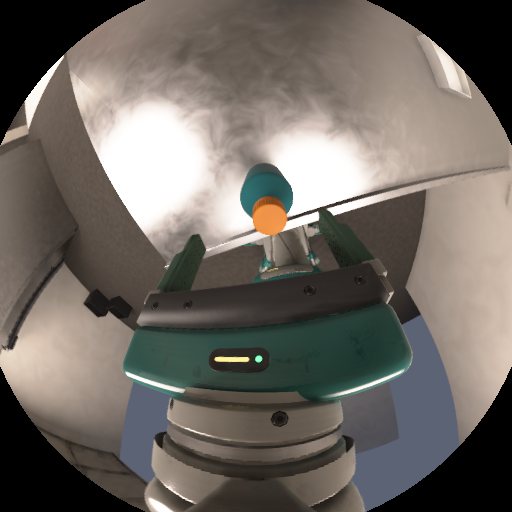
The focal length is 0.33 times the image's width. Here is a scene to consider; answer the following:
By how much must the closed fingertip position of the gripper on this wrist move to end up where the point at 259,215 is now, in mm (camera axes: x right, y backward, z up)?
(1, 5, 12)

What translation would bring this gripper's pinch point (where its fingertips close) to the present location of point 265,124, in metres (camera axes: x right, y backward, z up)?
(0.014, -0.069, 0.196)

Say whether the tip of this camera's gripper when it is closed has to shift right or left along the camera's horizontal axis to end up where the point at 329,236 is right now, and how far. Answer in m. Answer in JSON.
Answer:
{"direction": "right", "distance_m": 0.053}

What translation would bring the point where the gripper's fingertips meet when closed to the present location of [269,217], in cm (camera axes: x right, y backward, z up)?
(1.0, 0.4, 1.1)

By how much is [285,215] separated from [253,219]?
0.095ft

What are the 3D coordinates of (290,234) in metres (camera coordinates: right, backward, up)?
(0.190, -0.904, 0.118)

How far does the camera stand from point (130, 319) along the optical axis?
2.503 meters

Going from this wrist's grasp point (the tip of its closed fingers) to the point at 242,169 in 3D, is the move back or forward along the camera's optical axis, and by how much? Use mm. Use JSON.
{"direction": "forward", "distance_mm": 121}

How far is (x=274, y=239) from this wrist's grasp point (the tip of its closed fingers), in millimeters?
820

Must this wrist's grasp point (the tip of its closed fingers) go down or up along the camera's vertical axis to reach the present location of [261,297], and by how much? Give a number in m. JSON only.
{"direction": "down", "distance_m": 0.039}

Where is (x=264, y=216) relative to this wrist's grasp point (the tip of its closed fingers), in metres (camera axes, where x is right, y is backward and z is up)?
(0.005, 0.005, 0.012)

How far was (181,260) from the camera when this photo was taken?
0.122 meters

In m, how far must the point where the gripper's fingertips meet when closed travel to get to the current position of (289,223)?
0.182

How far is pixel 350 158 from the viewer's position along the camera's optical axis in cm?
24.4

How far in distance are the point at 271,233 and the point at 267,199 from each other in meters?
0.032

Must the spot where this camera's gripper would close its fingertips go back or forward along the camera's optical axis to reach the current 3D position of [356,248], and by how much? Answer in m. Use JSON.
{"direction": "back", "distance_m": 0.064}

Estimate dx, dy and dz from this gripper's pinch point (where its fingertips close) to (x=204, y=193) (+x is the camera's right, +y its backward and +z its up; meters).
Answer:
(-0.102, -0.148, 0.097)

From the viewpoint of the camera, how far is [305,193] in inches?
11.65

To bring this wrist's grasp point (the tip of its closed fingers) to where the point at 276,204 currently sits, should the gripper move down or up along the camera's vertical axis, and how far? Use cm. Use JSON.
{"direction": "up", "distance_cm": 2.2}
